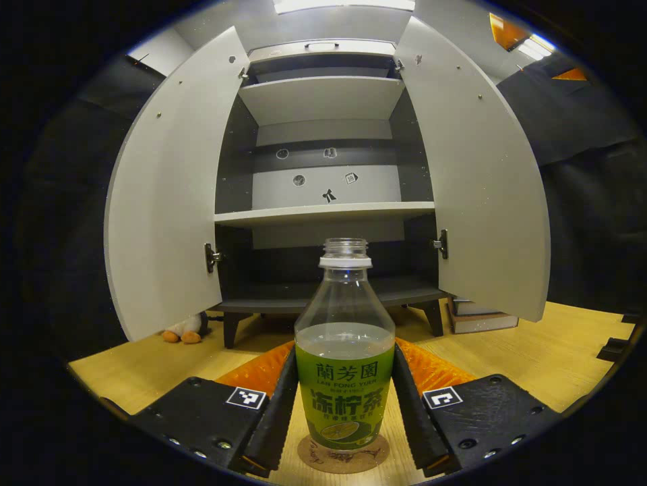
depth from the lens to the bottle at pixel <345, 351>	9.6 cm
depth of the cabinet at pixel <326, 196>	63.6 cm
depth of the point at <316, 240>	60.4 cm
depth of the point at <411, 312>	54.1 cm
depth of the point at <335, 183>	63.4 cm
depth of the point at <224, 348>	39.6 cm
